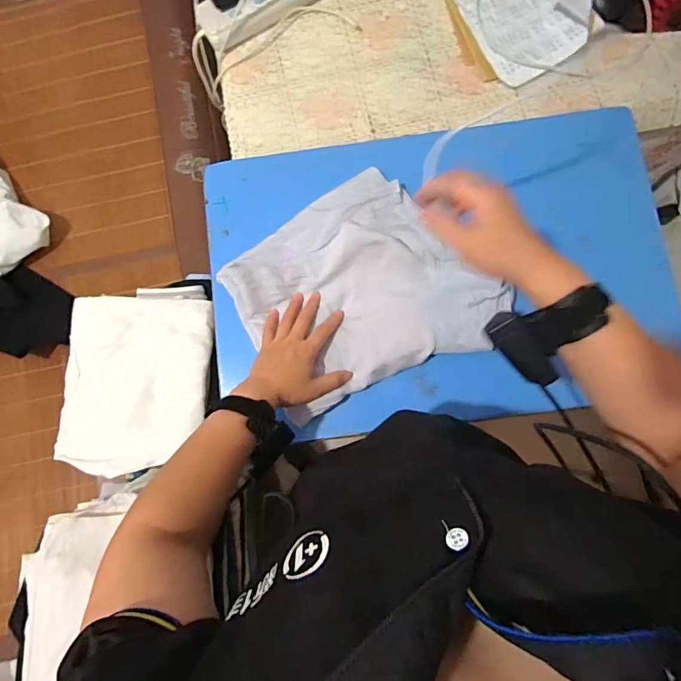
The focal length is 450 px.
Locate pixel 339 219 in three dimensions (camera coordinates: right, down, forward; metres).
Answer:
(-0.002, -0.159, 0.592)

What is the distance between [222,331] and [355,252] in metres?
0.202

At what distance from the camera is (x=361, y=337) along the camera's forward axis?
22.19 inches

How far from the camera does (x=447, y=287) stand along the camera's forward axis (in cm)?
56.4

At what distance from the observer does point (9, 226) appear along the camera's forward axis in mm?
932

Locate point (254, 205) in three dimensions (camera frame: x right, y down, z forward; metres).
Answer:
(-0.120, -0.189, 0.630)

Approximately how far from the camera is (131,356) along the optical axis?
746mm

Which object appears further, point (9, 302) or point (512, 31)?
point (9, 302)

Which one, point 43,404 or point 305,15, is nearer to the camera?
point 305,15

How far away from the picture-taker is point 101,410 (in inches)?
28.66

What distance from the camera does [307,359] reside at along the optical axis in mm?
522

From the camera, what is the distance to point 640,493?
33.1 centimetres

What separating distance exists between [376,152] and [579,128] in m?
0.280

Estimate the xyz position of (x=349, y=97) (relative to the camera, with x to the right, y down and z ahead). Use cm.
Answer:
(1.4, -35.7, 66.0)

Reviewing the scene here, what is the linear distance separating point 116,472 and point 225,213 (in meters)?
0.433

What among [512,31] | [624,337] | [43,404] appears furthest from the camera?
[43,404]

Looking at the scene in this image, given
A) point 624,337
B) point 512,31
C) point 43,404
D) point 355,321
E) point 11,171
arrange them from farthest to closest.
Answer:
point 11,171, point 43,404, point 512,31, point 355,321, point 624,337

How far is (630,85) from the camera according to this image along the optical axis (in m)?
0.654

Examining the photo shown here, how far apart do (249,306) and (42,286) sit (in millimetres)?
703

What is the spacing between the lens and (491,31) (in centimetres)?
65.9

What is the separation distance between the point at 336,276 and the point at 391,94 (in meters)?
0.301

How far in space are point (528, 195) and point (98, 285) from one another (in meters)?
0.868

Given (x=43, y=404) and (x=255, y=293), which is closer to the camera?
(x=255, y=293)
